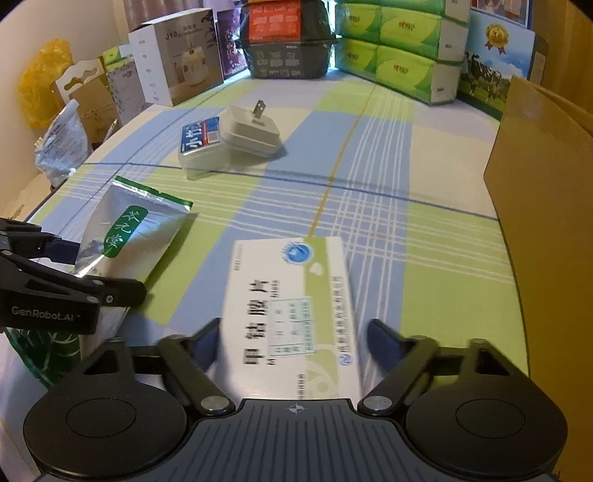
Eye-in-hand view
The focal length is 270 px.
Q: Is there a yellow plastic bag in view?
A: Yes, at the upper left.
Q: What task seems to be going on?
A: Robot grippers handling packaged items on a table
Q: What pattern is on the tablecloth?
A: It has a plaid pattern in blue, green and off-white.
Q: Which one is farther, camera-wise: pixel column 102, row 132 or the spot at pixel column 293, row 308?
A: Pixel column 102, row 132 lies farther out.
